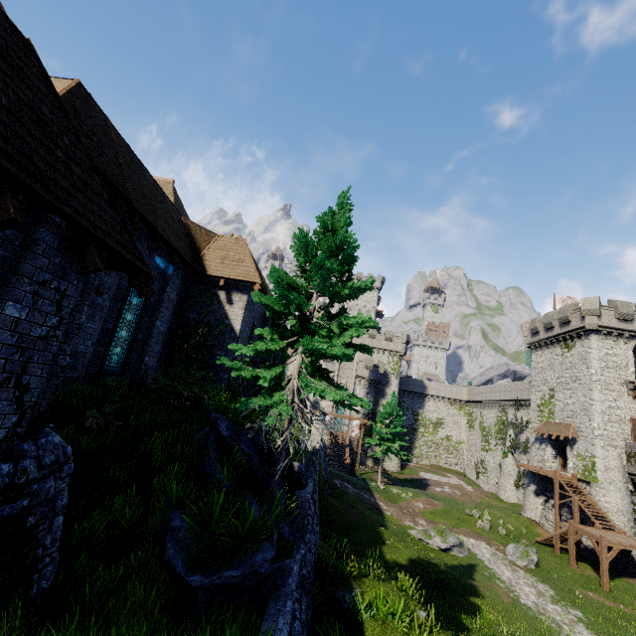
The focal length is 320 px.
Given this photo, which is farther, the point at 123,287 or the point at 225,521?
the point at 123,287

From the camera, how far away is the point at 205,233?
57.4 ft

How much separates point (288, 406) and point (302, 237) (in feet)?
17.3

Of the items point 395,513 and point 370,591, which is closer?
point 370,591

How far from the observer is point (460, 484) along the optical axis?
48875mm

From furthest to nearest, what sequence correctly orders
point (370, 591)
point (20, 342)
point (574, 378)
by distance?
1. point (574, 378)
2. point (370, 591)
3. point (20, 342)

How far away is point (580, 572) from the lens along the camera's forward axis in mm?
23750

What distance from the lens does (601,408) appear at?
95.9 feet

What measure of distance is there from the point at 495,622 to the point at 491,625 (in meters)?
0.50

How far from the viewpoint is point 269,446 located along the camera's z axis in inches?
356

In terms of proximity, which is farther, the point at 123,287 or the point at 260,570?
the point at 123,287

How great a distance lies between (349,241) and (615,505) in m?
34.0

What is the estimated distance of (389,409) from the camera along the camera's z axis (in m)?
40.3

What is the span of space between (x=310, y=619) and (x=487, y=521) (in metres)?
29.9

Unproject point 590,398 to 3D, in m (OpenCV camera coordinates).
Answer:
(25.73, 7.64, 30.00)

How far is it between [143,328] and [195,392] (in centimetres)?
406

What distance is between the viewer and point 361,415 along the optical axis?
52.0 meters

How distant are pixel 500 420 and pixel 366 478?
2516cm

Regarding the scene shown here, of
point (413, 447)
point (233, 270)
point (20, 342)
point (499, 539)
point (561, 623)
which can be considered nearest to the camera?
point (20, 342)

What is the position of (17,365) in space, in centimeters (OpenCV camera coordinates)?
(-424, 67, 449)

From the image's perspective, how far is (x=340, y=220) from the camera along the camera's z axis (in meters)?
10.8

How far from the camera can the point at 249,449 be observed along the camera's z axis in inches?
336

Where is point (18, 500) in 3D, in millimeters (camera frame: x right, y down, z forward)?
(-4280, 2605, 4543)
